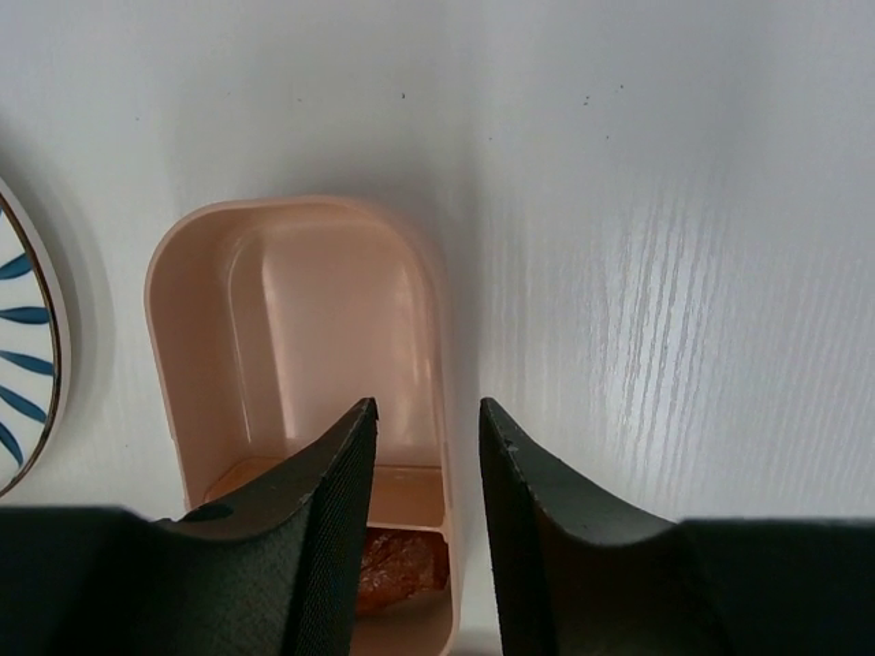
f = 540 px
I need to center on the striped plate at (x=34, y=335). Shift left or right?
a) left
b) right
a

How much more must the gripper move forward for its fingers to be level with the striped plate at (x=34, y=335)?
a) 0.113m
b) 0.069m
b

